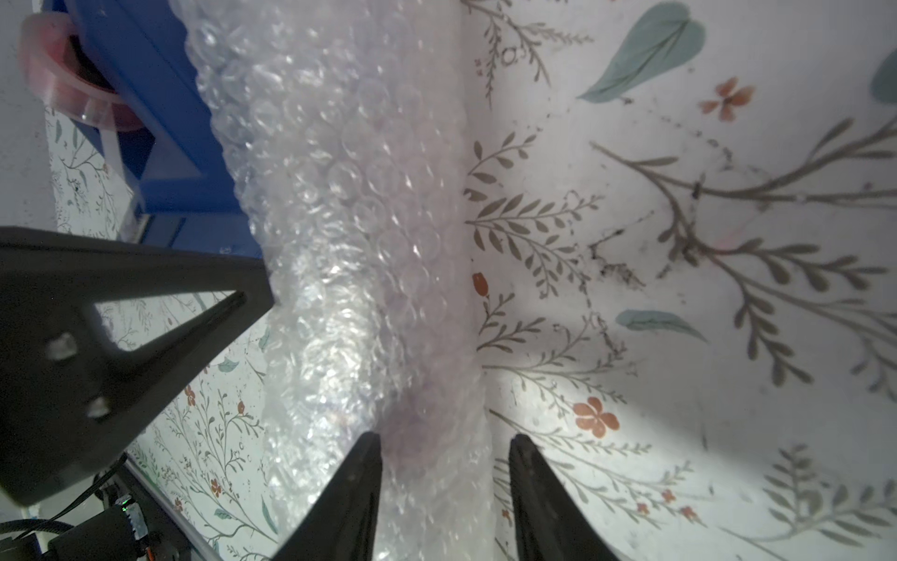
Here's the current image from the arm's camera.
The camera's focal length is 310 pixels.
need the TCP aimed at the pink-cored tape roll at column 85, row 102, camera frame up or down? Format: JSON Answer: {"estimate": "up"}
Is the pink-cored tape roll at column 85, row 102 left or right of the robot hand? Format: JSON Answer: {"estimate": "left"}
Distance from the jaw tips to the pink-cored tape roll at column 85, row 102 along the approach axis? [centimetres] Format: JSON Answer: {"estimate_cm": 10.0}
